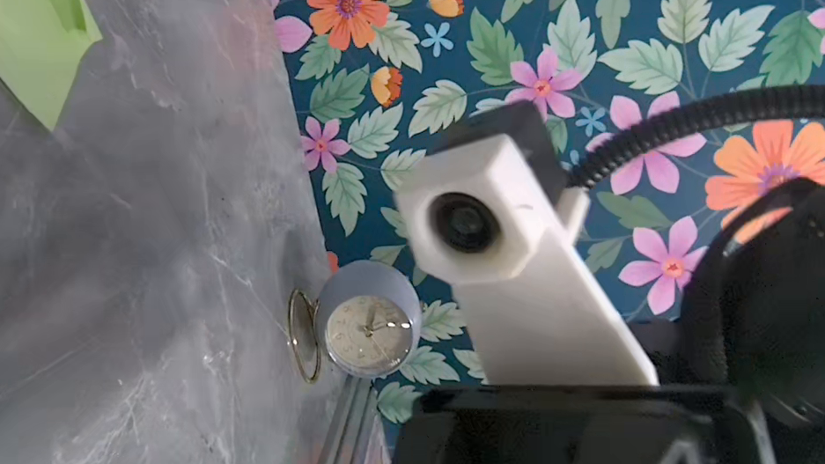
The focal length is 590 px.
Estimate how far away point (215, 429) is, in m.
0.32
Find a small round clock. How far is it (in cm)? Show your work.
Location: (371, 305)
Endpoints: (334, 362), (401, 274)
Size in the image = √((401 − 334)² + (362 − 274)²) = 111 px
Physical size ≈ 8.6 cm
Depth = focal length × physical size / size in the image = 590 × 8.6 / 111 = 45.7 cm
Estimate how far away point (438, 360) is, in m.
0.68
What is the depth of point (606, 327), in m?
0.16
